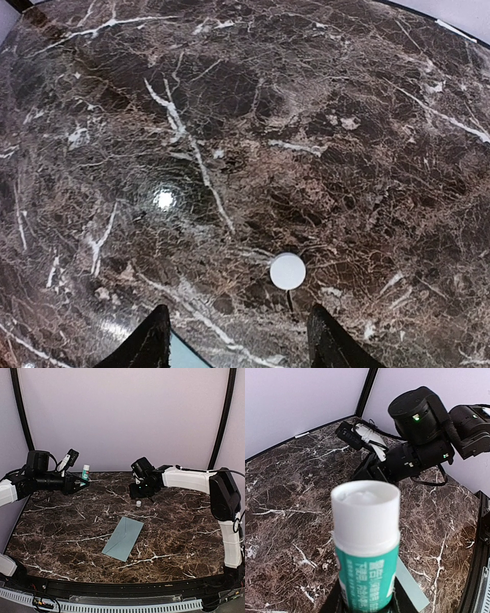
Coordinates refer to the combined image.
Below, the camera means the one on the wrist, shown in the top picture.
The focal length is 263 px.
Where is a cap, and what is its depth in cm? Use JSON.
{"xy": [288, 271], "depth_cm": 16.2}
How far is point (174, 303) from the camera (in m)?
0.189
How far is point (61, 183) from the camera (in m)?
0.229
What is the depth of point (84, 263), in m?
0.208
